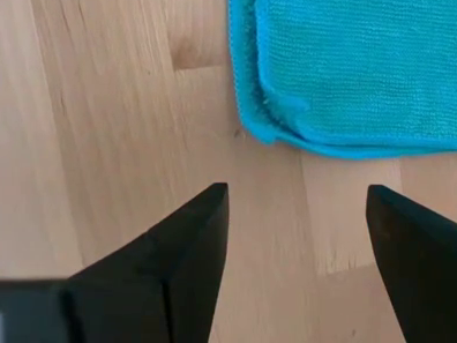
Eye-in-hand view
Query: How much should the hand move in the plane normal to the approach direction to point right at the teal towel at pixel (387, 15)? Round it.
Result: Right by 4 centimetres, up by 5 centimetres.
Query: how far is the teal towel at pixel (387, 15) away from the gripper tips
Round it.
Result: 10 centimetres.
